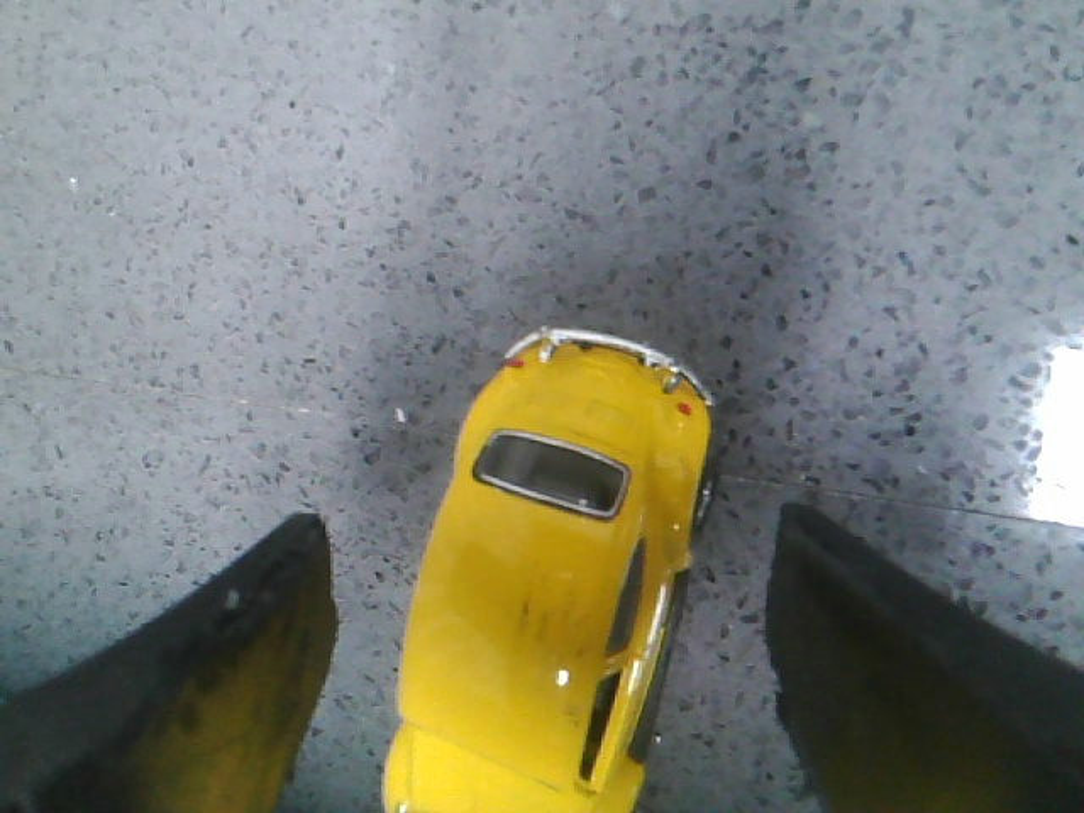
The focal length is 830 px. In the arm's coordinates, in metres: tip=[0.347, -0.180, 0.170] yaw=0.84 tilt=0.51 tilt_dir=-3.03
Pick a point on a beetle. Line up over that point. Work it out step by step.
Beetle: pixel (551, 593)
Spot straight below the gripper: (565, 590)
Error right in the image ≈ -0.002 m
Error up in the image ≈ -0.001 m
Image right, in the arm's axes = (cos(yaw), sin(yaw)) = (cos(0.84), sin(0.84)) = (0.667, 0.745)
Image up, in the arm's axes = (-sin(yaw), cos(yaw)) = (-0.745, 0.667)
Move = error right · image right + error up · image up = -0.002 · (0.667, 0.745) + (-0.001) · (-0.745, 0.667) = (-0.001, -0.002) m
Goal = tip + move = (0.347, -0.180) + (-0.001, -0.002) = (0.346, -0.182) m
Length of the move = √((-0.001)² + (-0.002)²) = 0.002 m
Lined up before the move (within 0.02 m)? 0.002 < 0.02, so yes
